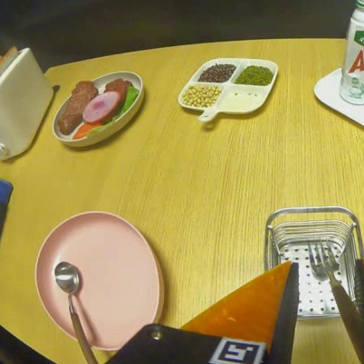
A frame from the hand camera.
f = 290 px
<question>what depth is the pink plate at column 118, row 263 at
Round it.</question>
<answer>35 centimeters.</answer>
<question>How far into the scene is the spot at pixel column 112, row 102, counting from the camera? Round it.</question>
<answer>52 centimeters.</answer>
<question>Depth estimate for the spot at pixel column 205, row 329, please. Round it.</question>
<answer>10 centimeters.</answer>
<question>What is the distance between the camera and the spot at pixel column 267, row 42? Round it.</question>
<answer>55 centimeters.</answer>
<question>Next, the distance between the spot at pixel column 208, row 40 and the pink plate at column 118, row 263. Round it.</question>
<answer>55 centimeters.</answer>
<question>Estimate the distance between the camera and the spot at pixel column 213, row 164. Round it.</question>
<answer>39 centimeters.</answer>
